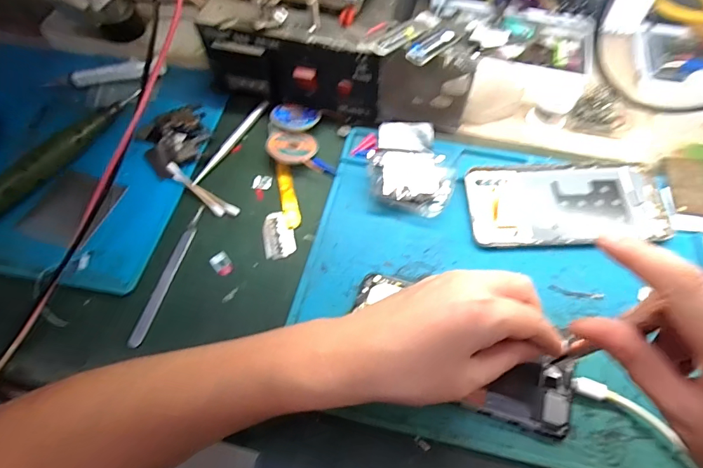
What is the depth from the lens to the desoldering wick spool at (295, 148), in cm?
37.1
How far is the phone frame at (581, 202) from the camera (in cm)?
34.3
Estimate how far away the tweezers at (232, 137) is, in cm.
38.7
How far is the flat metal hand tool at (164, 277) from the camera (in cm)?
31.7
